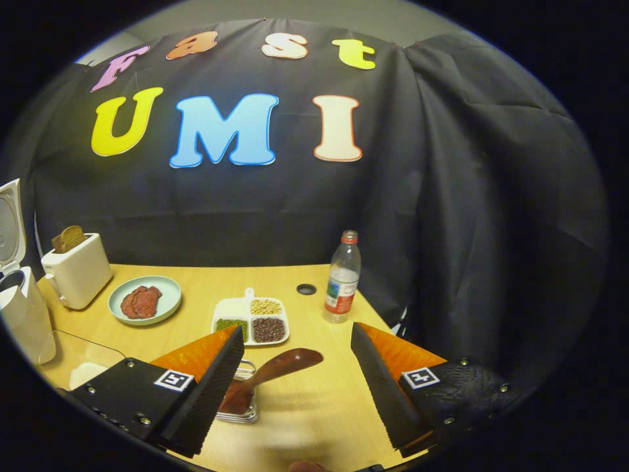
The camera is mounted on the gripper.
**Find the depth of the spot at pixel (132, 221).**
Roughly 565 mm from the viewpoint.

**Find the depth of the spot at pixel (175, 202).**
Roughly 603 mm from the viewpoint.

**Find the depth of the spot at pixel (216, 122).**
Roughly 568 mm from the viewpoint.

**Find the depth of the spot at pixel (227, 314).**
Roughly 410 mm from the viewpoint.

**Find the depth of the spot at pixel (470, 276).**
Roughly 512 mm from the viewpoint.

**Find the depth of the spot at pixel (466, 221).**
Roughly 529 mm from the viewpoint.

